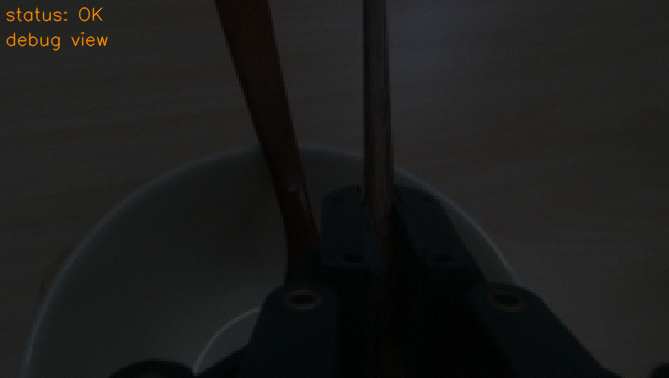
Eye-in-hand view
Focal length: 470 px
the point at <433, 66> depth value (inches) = 11.3
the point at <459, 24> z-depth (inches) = 12.5
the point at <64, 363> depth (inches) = 4.1
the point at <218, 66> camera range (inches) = 10.1
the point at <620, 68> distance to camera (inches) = 12.6
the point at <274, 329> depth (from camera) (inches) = 2.5
